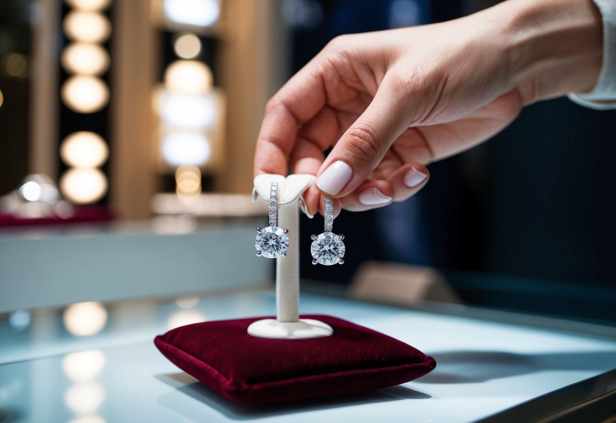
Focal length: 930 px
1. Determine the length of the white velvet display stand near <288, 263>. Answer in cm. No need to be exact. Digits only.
8
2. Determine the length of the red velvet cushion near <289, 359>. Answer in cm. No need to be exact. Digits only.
13
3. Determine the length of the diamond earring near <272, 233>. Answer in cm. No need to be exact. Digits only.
4
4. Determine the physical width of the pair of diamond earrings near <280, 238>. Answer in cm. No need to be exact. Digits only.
5
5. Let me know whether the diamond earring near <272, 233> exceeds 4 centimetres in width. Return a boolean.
false
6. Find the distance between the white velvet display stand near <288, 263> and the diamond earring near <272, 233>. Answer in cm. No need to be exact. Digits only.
2
